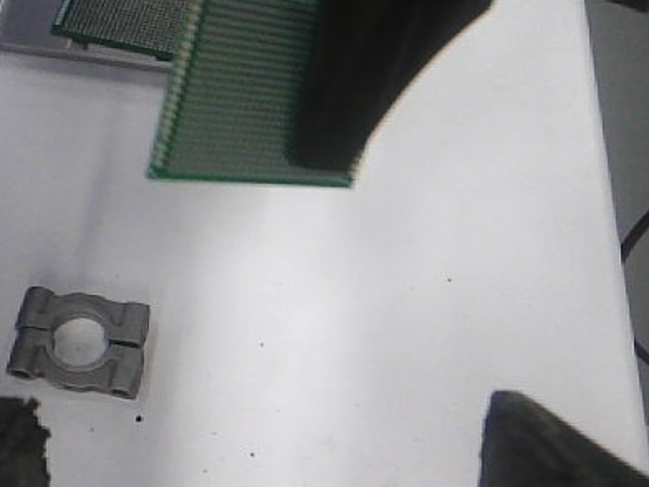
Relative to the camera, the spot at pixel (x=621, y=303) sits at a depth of three hundred eighty-eight millimetres.
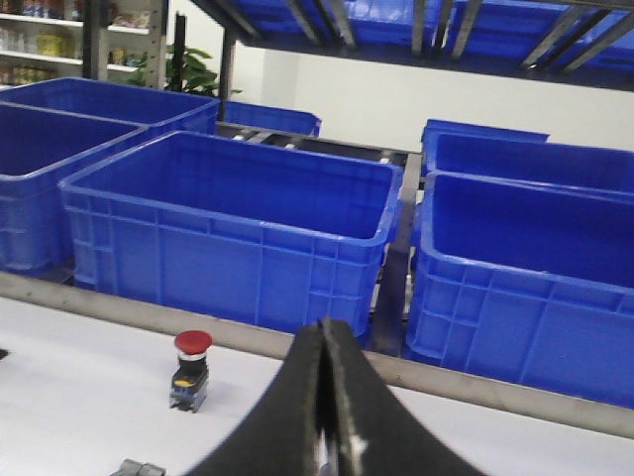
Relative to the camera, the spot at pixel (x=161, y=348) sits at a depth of six hundred twenty-four millimetres.
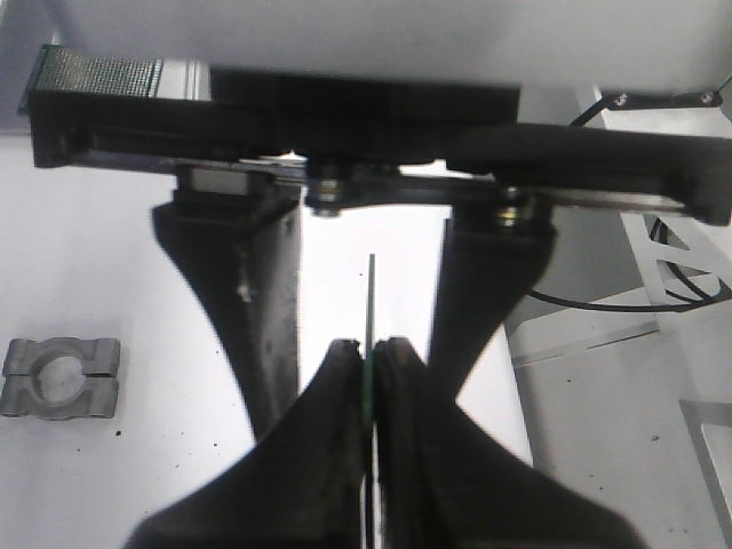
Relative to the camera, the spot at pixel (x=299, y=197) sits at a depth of one hundred thirty-seven millimetres.
